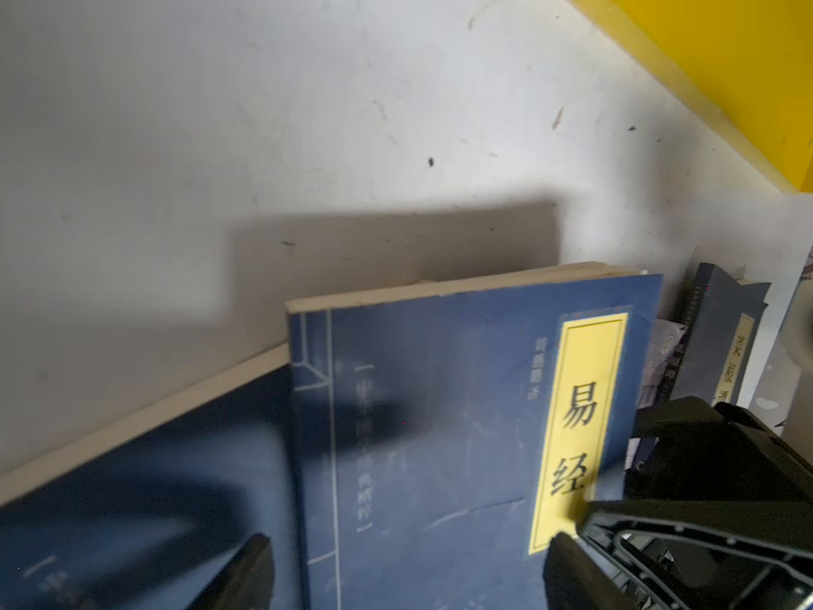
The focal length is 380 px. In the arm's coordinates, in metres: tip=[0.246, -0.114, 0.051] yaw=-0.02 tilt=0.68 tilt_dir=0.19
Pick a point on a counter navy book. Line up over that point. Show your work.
Counter navy book: pixel (464, 389)
Where the gripper would land: (364, 510)
Offset right in the image ≈ 0.030 m
Offset up in the image ≈ 0.028 m
Image right, in the arm's axes = (cos(yaw), sin(yaw)) = (cos(-0.02), sin(-0.02)) = (1.000, -0.020)
Image up, in the arm's axes = (-sin(yaw), cos(yaw)) = (0.020, 1.000)
Move = offset right × image right + offset up × image up = 0.030 × (1.000, -0.020) + 0.028 × (0.020, 1.000) = (0.031, 0.027) m
Target = tip + move = (0.246, -0.114) + (0.031, 0.027) = (0.277, -0.087) m
Length of the move = √(0.031² + 0.027²) = 0.041 m
Already lined up (within 0.02 m)? 0.041 ≥ 0.02, so no
